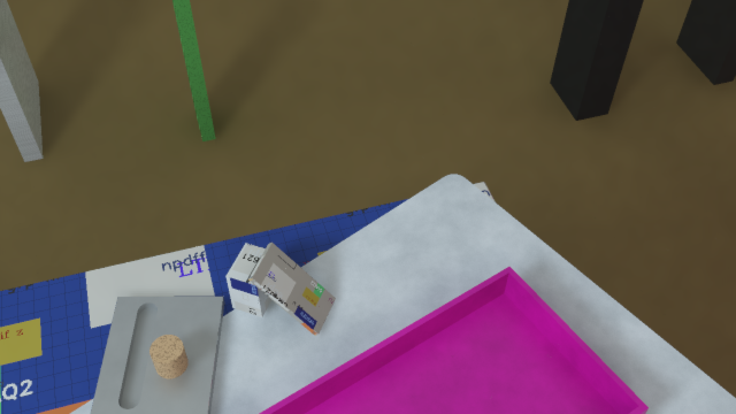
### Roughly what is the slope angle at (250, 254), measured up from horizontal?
about 0°

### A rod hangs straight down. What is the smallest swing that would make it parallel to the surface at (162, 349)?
about 90°

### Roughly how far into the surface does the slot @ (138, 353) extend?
about 0.01 meters

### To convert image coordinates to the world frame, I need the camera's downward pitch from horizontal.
about 49°

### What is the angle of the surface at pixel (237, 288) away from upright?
about 0°

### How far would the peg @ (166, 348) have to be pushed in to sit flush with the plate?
about 0.03 meters

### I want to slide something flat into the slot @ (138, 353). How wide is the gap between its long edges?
about 0.02 meters

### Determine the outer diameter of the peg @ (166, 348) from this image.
about 0.03 meters

